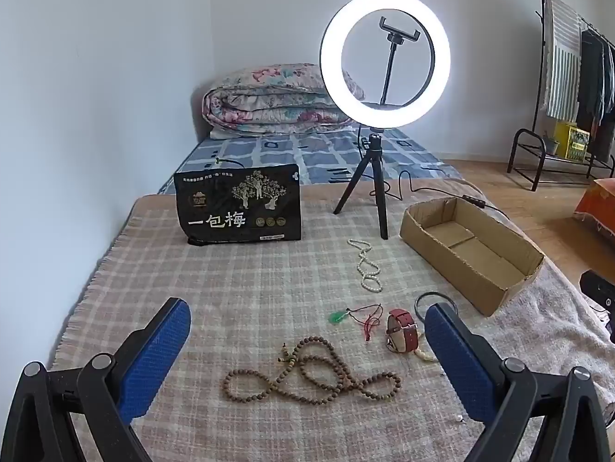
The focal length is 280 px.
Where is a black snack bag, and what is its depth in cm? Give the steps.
Location: (238, 209)
Edge pixels: (235, 168), (240, 243)
Apparent size = √((240 - 235)² + (243 - 168)²) = 75 px
True size ≈ 14.3 cm
Depth = focal length · true size / apparent size = 280 · 14.3 / 75 = 53.4 cm
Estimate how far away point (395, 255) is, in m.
0.50
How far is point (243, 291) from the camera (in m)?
0.43
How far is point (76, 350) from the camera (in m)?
0.30
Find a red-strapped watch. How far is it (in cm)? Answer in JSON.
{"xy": [400, 329], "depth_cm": 31.7}
